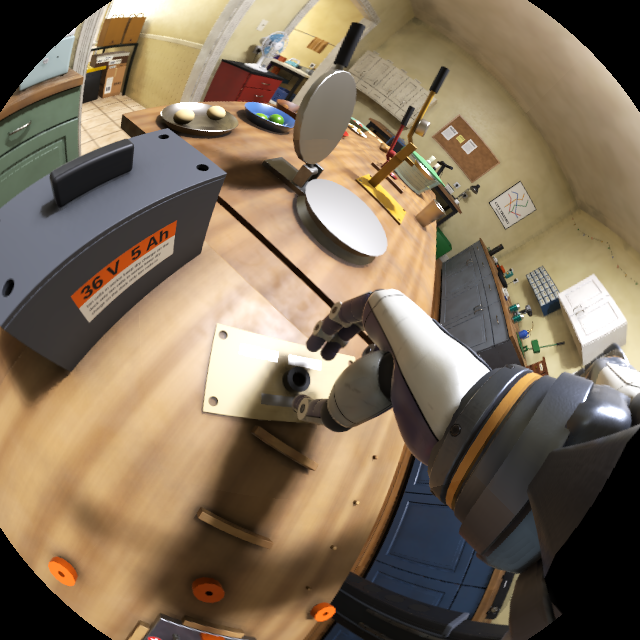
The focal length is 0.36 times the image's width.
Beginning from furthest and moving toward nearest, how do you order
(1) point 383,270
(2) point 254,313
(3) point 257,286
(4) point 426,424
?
1. (1) point 383,270
2. (3) point 257,286
3. (2) point 254,313
4. (4) point 426,424

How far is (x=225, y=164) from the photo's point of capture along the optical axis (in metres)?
0.302

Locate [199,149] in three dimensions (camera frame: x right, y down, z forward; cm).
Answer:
(-20.9, -29.5, 28.2)

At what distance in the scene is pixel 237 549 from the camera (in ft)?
0.386

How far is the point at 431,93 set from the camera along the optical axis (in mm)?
332

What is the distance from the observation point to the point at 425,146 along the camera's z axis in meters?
2.429

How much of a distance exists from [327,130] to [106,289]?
1.263ft

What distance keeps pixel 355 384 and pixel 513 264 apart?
3.898m

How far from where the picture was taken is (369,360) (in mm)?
100

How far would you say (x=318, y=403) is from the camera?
137 millimetres

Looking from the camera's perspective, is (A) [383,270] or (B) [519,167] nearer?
(A) [383,270]

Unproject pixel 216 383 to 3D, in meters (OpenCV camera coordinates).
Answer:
(-0.087, 0.053, 0.174)

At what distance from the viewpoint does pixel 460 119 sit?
6.165 ft

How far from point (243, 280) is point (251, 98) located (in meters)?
2.002

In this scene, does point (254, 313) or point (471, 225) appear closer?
point (254, 313)

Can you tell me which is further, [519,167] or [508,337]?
[519,167]

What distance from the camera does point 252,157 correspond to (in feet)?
1.144

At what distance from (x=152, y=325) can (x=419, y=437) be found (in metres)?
0.205

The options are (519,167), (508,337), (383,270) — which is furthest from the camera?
(519,167)

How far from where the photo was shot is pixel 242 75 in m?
0.909

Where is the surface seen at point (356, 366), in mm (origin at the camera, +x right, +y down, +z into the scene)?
(17, 21, 104)

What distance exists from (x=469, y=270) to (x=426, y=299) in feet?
8.549

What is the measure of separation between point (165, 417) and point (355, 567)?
1657 mm
